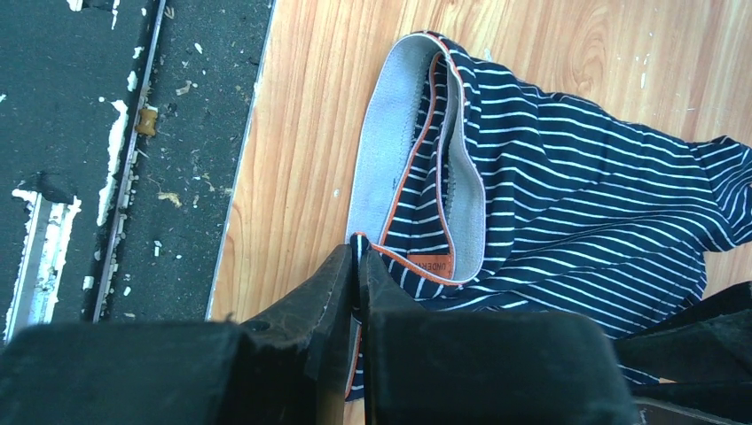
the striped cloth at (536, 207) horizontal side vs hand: Right
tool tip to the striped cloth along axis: 4cm
